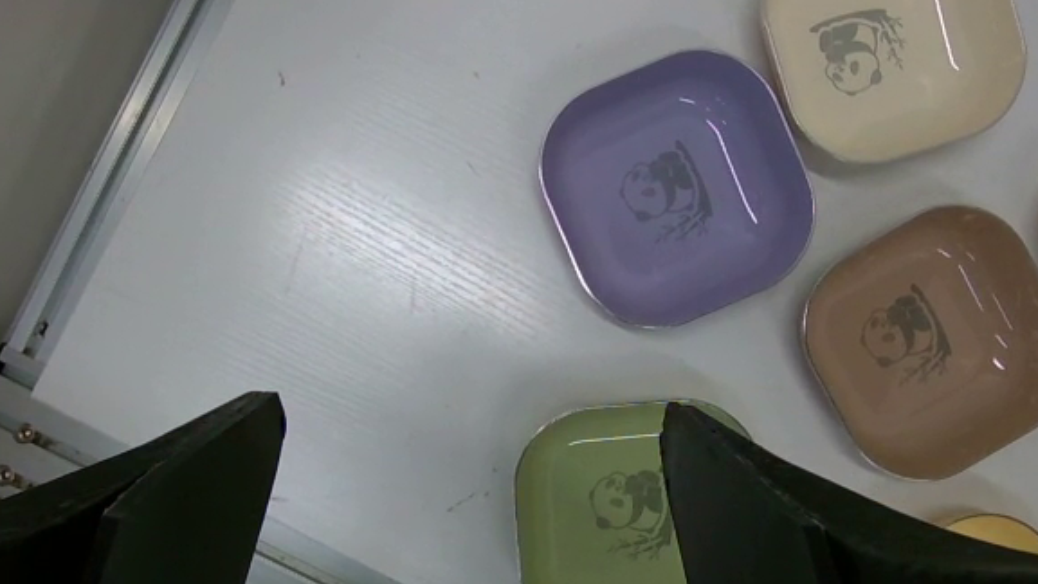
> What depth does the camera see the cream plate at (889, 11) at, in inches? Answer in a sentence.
The cream plate at (889, 11) appears at a camera distance of 17.1 in.
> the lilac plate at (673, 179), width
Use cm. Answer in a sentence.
The real width of the lilac plate at (673, 179) is roughly 14.1 cm.
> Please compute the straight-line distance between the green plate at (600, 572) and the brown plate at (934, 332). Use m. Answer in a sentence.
The actual distance between the green plate at (600, 572) and the brown plate at (934, 332) is close to 0.255 m.
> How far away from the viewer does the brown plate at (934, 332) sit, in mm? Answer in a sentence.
The brown plate at (934, 332) has a depth from the camera of 436 mm.
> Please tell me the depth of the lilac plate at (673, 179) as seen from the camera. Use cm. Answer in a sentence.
The lilac plate at (673, 179) sits 43.0 cm from the camera.
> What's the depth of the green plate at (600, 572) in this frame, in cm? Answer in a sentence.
Along the camera's viewing axis, the green plate at (600, 572) is 43.1 cm out.
